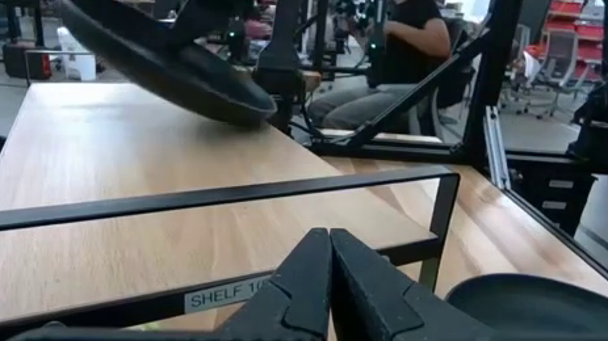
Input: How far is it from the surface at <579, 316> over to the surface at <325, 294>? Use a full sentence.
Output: Taking depth into account, the surface at <579, 316> and the surface at <325, 294> are 405 millimetres apart.
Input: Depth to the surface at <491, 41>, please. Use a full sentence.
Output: The scene depth at the surface at <491, 41> is 754 millimetres.
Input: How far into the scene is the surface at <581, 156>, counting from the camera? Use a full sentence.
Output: From the lens, the surface at <581, 156> is about 884 millimetres away.
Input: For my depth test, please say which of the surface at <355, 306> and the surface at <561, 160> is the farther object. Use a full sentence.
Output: From the camera's viewpoint, the farther of the surface at <355, 306> and the surface at <561, 160> is the surface at <561, 160>.
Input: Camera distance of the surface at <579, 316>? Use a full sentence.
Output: The surface at <579, 316> has a depth from the camera of 376 millimetres.
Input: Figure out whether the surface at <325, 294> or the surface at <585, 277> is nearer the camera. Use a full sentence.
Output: Comparing the surface at <585, 277> with the surface at <325, 294>, the nearer to the camera is the surface at <325, 294>.
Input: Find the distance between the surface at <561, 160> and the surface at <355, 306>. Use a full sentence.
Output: A string stretched from the surface at <561, 160> to the surface at <355, 306> would measure 932 millimetres.
